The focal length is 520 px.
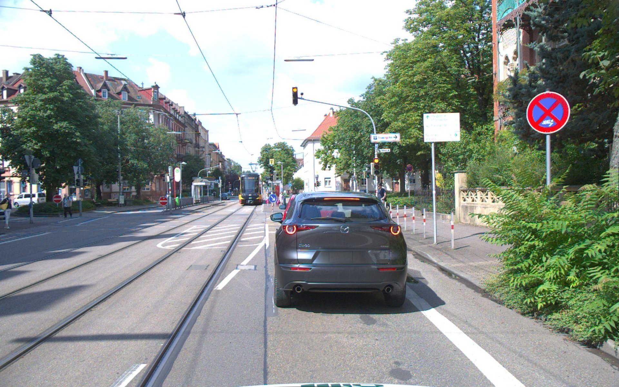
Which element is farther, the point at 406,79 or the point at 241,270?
the point at 406,79

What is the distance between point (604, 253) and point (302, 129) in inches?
2196

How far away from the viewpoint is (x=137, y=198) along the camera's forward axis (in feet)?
237

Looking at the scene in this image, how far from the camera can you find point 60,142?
148 ft

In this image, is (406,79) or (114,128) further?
(114,128)

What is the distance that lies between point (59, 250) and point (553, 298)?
13.4 m

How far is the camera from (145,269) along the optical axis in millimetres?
10460

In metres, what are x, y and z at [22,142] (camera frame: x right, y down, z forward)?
(-25.37, -3.96, 45.23)

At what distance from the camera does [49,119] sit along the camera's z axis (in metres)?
47.5

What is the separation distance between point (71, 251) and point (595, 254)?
13.0m

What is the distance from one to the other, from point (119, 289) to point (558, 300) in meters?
6.51

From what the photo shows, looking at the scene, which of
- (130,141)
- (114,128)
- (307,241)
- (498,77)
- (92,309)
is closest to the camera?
(307,241)

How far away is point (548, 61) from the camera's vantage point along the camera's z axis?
1179cm

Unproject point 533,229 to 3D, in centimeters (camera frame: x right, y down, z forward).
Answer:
(297, 51, 705)

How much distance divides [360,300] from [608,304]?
9.69 feet

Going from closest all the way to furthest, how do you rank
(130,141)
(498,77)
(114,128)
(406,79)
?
(498,77)
(406,79)
(114,128)
(130,141)

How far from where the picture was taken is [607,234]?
553cm

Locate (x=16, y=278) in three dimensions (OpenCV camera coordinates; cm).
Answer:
(-564, 159, 984)

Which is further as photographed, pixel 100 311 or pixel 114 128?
pixel 114 128

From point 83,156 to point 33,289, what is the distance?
41.5m

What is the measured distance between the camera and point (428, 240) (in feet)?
50.9

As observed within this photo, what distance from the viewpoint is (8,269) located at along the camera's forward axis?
11.2 meters

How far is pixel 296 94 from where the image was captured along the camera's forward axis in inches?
1025
